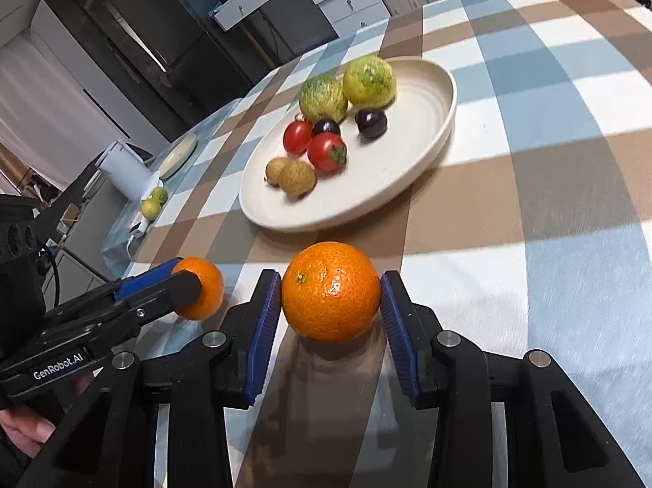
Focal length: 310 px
(1) Hey, how wide's the small brown fruit @ <296, 179>? Tell me briefly.
Solution: I'd say 2.8 centimetres.
(2) Please tell me the depth of the small brown fruit @ <296, 179> as seen from the camera. Tell me briefly.
Solution: I'd say 24.0 centimetres.
(3) What is the distance between the camera and the cream plate @ <381, 168>? Tell me briefly.
Solution: About 22.5 centimetres from the camera.
